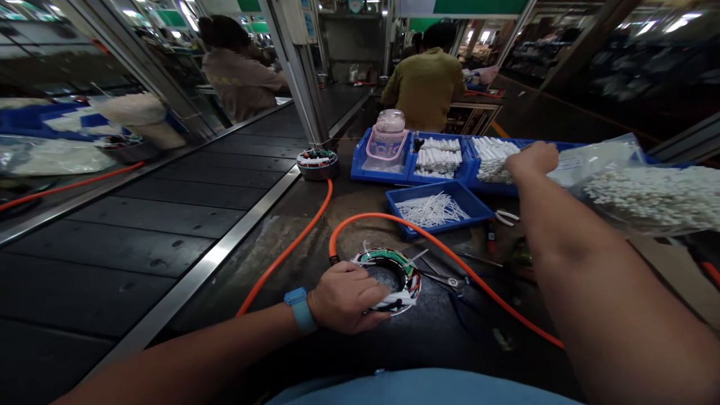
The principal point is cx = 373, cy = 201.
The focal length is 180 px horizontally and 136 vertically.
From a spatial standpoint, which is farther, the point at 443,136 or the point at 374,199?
the point at 443,136

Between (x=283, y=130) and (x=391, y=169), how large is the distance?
672 millimetres

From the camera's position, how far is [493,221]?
1.345 ft

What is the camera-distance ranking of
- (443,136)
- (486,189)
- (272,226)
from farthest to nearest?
(443,136)
(486,189)
(272,226)

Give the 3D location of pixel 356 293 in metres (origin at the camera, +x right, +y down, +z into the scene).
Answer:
(-0.021, 0.149, 0.214)

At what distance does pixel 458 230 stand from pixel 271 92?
1570 millimetres

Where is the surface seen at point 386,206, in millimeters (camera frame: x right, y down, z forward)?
(32, 19, 447)

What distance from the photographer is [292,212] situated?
441 mm

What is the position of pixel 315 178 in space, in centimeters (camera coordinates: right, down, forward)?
(-17.8, -9.0, 53.5)

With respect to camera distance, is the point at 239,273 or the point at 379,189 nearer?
the point at 239,273

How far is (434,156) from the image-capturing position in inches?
19.56

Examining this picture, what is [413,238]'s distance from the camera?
38.5 cm

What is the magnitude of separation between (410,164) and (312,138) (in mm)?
312

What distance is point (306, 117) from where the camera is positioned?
1.553ft

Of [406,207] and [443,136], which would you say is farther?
[443,136]

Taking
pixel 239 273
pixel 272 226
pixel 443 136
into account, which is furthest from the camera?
pixel 443 136

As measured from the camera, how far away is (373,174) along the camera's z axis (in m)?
0.49

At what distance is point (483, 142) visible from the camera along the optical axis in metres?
0.51

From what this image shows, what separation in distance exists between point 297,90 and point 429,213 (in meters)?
0.50

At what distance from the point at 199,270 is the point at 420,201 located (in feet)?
1.62

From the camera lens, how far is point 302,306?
230mm

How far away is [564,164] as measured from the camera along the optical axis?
49.5cm

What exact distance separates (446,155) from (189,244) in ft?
2.24
